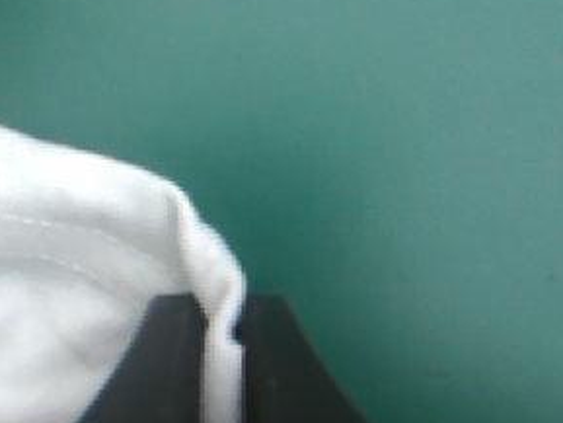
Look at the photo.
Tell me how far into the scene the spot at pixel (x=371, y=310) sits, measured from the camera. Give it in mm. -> 133 millimetres
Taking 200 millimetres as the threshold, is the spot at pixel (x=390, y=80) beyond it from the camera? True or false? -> false
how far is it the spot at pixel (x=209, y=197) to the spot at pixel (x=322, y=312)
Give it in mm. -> 22 millimetres
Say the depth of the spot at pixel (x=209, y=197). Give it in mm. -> 132 millimetres
